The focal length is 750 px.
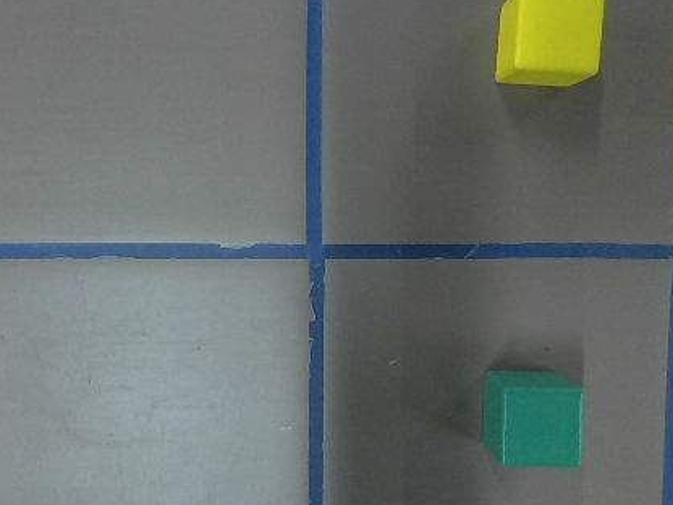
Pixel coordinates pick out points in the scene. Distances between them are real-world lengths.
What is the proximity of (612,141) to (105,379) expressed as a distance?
14.48 inches

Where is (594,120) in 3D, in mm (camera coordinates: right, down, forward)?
(167, -86, 498)

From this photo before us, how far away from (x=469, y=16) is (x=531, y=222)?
139 mm

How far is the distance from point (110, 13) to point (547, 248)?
1.056 ft

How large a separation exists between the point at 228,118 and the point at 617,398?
0.317 m

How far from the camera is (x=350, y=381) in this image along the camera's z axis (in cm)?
49.9

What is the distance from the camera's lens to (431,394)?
503mm

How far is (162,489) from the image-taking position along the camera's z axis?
0.497m

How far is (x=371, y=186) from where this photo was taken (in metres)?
0.493

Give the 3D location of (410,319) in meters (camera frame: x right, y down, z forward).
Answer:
(0.049, 0.045, 0.499)

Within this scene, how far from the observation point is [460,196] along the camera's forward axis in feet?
1.628

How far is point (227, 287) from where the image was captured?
49.2cm

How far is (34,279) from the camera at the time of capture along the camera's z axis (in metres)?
0.485

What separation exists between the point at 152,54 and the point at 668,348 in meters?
0.391

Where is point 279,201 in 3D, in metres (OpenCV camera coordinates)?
(-0.038, -0.033, 0.491)

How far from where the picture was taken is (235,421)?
0.497 m

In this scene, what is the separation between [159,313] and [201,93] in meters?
0.147

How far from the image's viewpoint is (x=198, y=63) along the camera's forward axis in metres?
0.483
